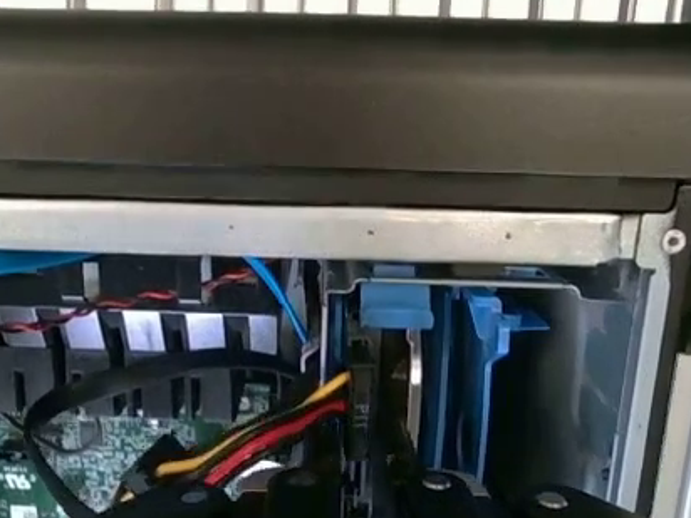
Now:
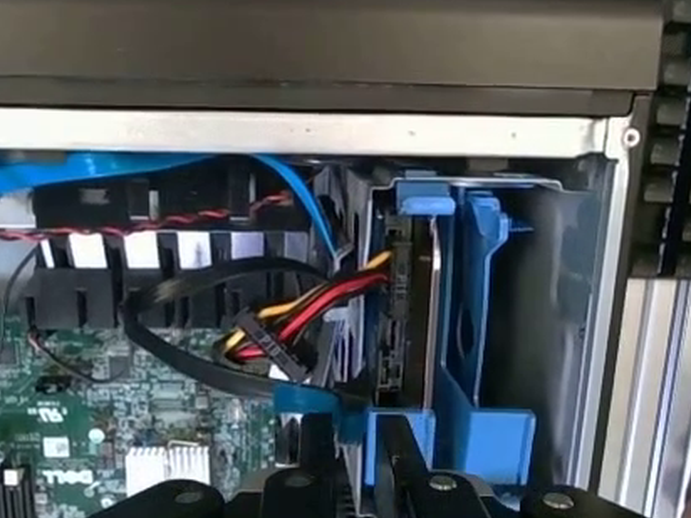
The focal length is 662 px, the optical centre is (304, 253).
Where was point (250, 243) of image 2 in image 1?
[209, 329]
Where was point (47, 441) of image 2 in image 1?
[15, 509]
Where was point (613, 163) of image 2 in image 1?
[647, 273]
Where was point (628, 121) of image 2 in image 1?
[669, 219]
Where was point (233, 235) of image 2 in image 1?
[189, 317]
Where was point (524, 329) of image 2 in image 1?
[538, 443]
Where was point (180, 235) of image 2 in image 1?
[126, 315]
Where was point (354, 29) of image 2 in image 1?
[290, 97]
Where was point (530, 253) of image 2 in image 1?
[548, 352]
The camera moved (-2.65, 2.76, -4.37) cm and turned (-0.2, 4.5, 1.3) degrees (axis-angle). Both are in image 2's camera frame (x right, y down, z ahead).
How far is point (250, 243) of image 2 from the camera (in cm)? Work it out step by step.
In image 1: (209, 329)
Lens distortion: small
With the camera's turn undone = (209, 329) rotated by (0.2, -4.5, -1.3) degrees = (157, 330)
Disparity in x = 157 - 250 = -93 px
Pixels from centre = 157 - 304 = -147 px
Depth = (focal length · move right - pixels from centre · move ahead) / disparity = (662 · (-2.65) - (-147) · (-4.37)) / (-93) = (-1754.3 - 642.39) / (-93) = -2396.69 / (-93) = 25.8 cm
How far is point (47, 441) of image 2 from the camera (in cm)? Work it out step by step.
In image 1: (15, 509)
Lens distortion: small
With the camera's turn undone = (15, 509) rotated by (0.2, -4.5, -1.3) degrees = (-43, 523)
Disparity in x = -43 - 47 = -90 px
Pixels from centre = -43 - 304 = -347 px
Depth = (focal length · move right - pixels from centre · move ahead) / disparity = (662 · (-2.65) - (-347) · (-4.37)) / (-90) = (-1754.3 - 1516.39) / (-90) = -3270.69 / (-90) = 36.3 cm
